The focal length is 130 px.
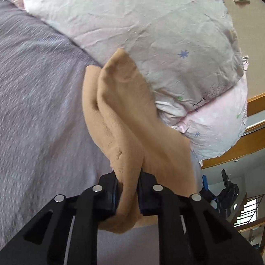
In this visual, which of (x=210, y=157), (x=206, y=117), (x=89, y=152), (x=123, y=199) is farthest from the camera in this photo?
(x=210, y=157)

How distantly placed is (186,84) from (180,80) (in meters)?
0.024

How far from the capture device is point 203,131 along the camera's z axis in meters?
0.423

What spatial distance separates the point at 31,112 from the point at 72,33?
14.8cm

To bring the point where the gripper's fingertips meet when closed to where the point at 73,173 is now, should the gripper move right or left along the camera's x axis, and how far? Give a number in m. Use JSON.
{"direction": "left", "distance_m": 0.052}

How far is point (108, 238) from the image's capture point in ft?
0.358

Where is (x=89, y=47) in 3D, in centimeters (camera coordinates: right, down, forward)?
(-6.8, -14.0, 16.2)

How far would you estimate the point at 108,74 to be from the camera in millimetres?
161

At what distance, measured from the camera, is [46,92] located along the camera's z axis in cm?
10.6

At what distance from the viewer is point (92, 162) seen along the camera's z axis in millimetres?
134

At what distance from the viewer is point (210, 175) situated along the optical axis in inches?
75.81

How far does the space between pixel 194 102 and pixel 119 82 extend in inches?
9.69

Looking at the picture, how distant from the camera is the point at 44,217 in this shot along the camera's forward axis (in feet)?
0.152

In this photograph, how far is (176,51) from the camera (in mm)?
172

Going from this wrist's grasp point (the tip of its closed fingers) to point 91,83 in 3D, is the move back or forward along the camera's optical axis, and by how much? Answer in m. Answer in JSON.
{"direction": "forward", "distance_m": 0.022}

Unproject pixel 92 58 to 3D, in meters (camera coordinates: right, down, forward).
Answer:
(-0.067, -0.127, 0.178)

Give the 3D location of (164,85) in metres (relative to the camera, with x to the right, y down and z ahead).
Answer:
(0.066, -0.096, 0.239)

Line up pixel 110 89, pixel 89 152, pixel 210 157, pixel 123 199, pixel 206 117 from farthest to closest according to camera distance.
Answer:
pixel 210 157
pixel 206 117
pixel 110 89
pixel 89 152
pixel 123 199

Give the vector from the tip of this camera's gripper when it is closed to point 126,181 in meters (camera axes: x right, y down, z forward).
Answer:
(0.001, 0.000, -0.042)

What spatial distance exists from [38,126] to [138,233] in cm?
20.0

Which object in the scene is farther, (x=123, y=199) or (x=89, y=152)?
(x=89, y=152)

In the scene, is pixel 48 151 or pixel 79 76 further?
pixel 79 76

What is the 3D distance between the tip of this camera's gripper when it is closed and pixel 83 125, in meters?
0.068

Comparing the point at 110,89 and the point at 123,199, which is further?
the point at 110,89

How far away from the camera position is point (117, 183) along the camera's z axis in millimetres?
88

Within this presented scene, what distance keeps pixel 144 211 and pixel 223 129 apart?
0.495m

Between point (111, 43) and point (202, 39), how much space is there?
0.160m
